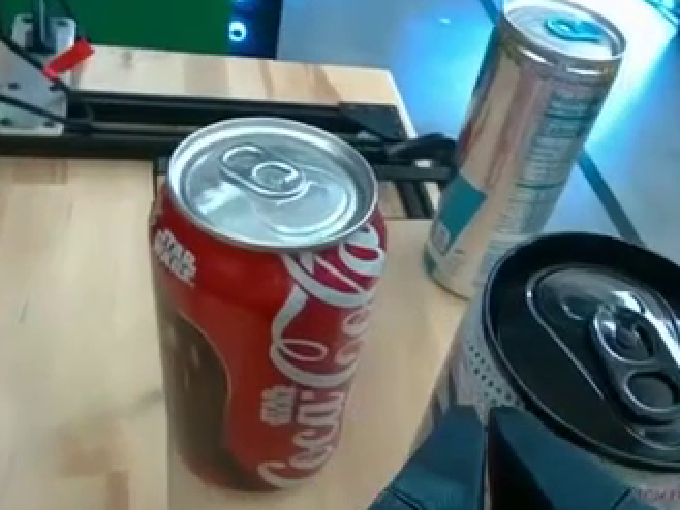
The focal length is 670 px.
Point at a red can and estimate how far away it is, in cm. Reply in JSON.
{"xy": [265, 221], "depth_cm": 16.7}
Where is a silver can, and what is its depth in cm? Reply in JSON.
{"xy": [550, 65], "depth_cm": 25.3}
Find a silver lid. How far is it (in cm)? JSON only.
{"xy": [269, 180], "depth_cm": 17.8}
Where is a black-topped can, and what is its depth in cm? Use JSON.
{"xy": [600, 343], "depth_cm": 11.7}
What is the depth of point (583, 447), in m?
0.104
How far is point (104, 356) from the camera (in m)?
0.444
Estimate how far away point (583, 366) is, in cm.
11.6
